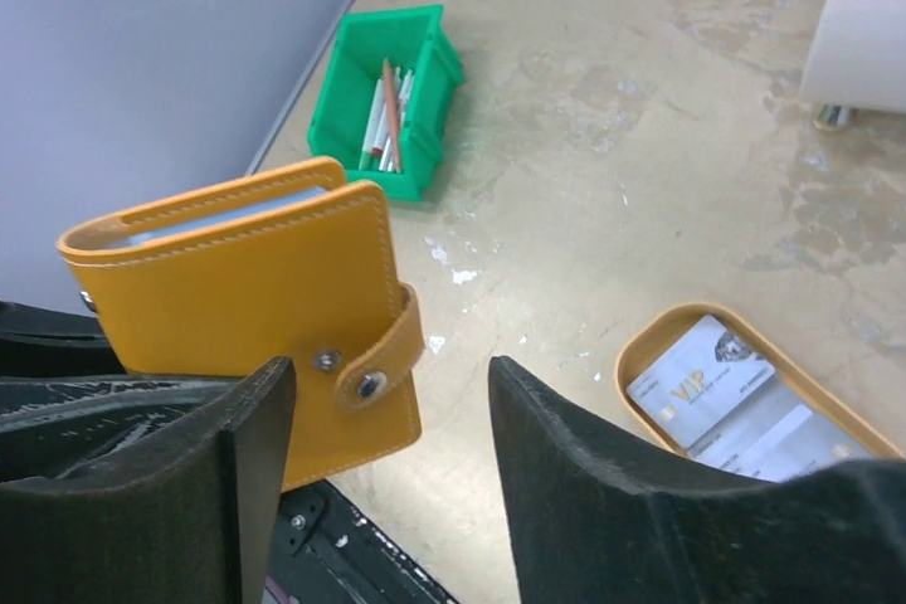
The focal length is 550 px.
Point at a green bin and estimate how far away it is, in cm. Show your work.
Position in the image: (399, 37)
Endpoints: (326, 75), (446, 111)
Apparent span = √((446 - 326)² + (111 - 75)²) = 125 px
True span ≈ 13.0 cm
Depth = focal length · true span / apparent span = 550 · 13.0 / 125 = 57.2 cm
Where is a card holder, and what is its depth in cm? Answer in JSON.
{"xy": [235, 273], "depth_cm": 13.5}
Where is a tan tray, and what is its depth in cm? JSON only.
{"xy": [670, 326], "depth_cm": 41.9}
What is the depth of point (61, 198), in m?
0.60
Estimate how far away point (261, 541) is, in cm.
11.1
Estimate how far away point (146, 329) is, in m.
0.14
